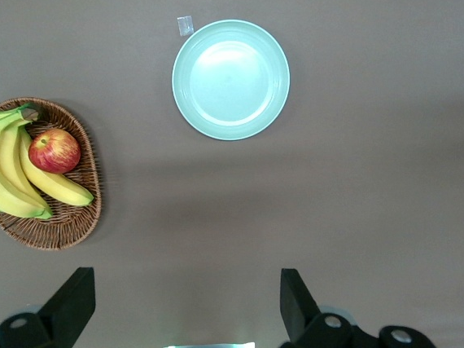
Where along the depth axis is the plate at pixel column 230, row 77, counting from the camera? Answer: I'd say 0.55 meters.
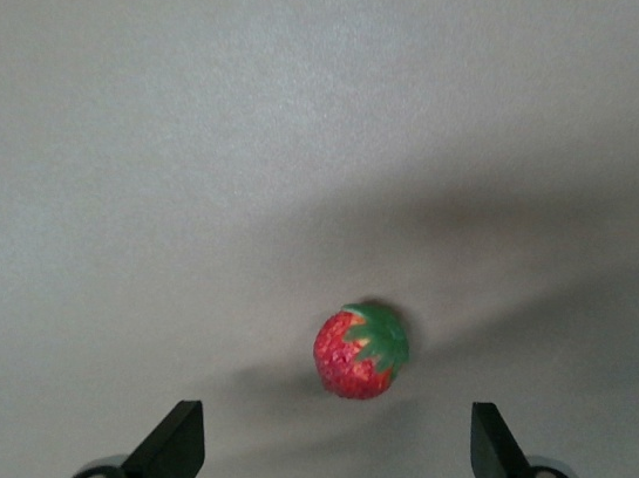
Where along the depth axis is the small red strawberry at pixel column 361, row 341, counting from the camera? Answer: I'd say 0.15 meters.
